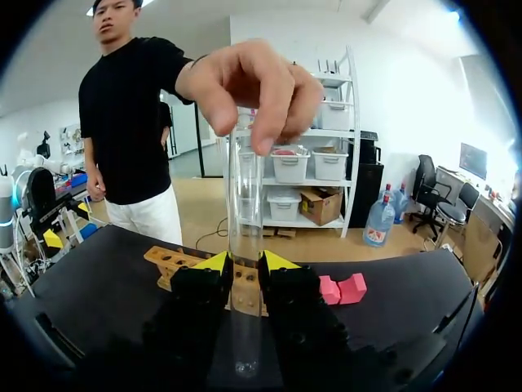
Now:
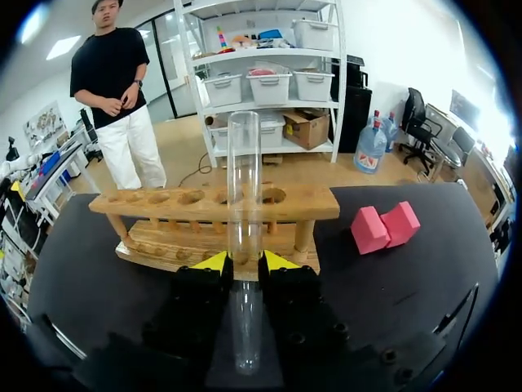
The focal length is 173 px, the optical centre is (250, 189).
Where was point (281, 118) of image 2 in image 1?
[298, 195]
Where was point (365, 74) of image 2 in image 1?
[379, 149]
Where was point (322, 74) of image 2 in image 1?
[337, 155]
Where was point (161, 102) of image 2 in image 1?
[191, 158]
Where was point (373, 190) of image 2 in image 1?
[343, 265]
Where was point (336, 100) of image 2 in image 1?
[349, 178]
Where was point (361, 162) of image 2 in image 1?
[370, 237]
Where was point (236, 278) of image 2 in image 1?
[235, 295]
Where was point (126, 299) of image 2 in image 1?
[155, 307]
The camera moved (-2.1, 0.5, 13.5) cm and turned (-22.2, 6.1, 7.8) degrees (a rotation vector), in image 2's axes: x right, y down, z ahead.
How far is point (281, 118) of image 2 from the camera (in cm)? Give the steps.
In image 1: (298, 195)
Lens distortion: too large to triangulate
Depth: about 134.8 cm
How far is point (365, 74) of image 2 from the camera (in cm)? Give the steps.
In image 1: (379, 149)
Lens distortion: too large to triangulate
Depth: about 108.4 cm
